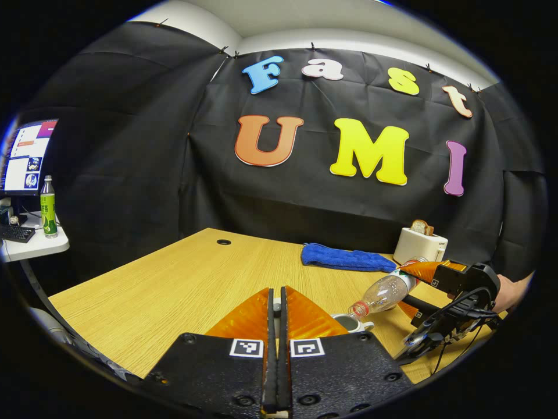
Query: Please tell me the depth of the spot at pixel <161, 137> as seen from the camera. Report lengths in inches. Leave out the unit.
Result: 24.9
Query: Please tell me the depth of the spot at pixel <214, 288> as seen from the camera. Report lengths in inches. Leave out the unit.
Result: 13.0
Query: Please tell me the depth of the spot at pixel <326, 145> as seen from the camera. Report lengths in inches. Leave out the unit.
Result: 28.5
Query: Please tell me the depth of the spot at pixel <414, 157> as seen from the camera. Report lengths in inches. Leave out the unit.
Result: 24.2
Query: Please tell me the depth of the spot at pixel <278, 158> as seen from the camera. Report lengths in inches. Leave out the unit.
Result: 29.7
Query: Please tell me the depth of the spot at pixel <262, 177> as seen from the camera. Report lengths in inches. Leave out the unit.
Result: 29.7
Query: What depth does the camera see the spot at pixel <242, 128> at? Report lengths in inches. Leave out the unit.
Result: 31.0
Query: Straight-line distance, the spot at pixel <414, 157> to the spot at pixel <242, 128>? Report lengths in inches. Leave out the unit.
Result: 31.1
